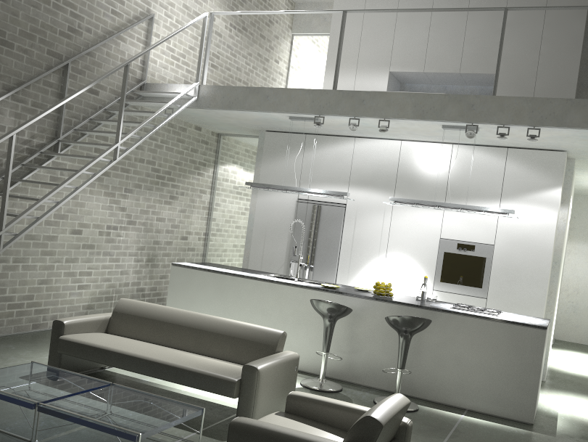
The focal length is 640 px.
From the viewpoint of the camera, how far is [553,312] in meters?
8.60

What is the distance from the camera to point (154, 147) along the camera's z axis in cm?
923

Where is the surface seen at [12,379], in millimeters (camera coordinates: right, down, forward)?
(-2059, 1162, 4653)

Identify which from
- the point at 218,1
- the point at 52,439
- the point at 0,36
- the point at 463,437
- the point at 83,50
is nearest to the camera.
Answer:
the point at 52,439

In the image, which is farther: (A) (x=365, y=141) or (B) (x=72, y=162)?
(A) (x=365, y=141)

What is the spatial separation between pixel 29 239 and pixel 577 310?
10633 mm

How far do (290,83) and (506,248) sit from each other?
20.5 ft

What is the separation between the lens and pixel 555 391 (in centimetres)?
803

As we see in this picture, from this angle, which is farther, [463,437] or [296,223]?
[296,223]

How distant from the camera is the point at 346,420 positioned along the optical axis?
13.4 feet

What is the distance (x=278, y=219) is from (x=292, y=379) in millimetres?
4282

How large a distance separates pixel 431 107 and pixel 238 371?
3.78 m

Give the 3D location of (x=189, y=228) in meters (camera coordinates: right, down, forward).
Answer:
(-1.68, 0.12, 10.32)

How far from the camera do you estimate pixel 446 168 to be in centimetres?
862

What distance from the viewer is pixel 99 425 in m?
3.96

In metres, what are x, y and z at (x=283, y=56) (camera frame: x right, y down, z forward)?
(-0.21, -3.21, 12.68)

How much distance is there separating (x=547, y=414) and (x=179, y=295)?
14.5ft

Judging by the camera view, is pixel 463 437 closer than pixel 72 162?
Yes

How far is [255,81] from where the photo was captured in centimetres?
1177

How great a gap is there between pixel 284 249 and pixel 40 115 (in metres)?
4.33

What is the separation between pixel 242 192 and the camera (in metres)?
10.6

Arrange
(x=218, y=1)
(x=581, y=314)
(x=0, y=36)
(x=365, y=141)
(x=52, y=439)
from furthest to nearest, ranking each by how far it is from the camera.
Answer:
(x=581, y=314)
(x=218, y=1)
(x=365, y=141)
(x=0, y=36)
(x=52, y=439)

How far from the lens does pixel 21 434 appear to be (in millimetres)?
4310
